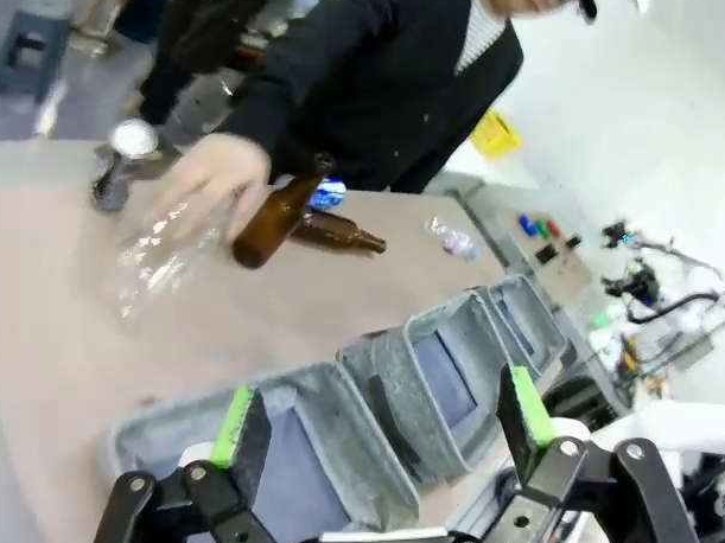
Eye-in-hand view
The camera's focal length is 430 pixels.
How far off is the slim dark silvery can at pixel (113, 178) from whoever took this picture? (Unit: centimetres) The image puts the slim dark silvery can at pixel (113, 178) at a depth of 43.2 cm.
How far off is the spot at pixel (29, 275) from whoever took this picture? (Unit: centimetres) The image puts the spot at pixel (29, 275) at a depth of 35.5 cm.
How far off is the spot at pixel (455, 204) from whoever took this picture? (Unit: centimetres) The image puts the spot at pixel (455, 204) at a depth of 124.1 cm.
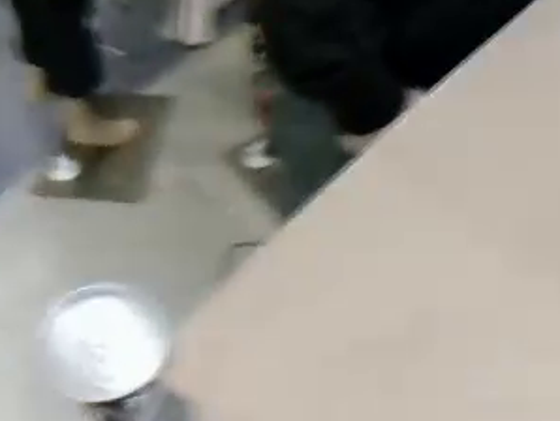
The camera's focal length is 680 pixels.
How far off is the silvery can at pixel (111, 371) from whoever took this picture? (Unit: centimetres) The image puts the silvery can at pixel (111, 371) at a depth of 25.8 cm.
How far off is the spot at pixel (376, 79) from whoever took this picture? (Unit: centimetres) The image puts the spot at pixel (376, 79) at a depth of 66.6 cm.
How far off is the spot at pixel (70, 126) from whoever took this picture? (Unit: centimetres) The image puts the spot at pixel (70, 126) at a depth of 161.1 cm.
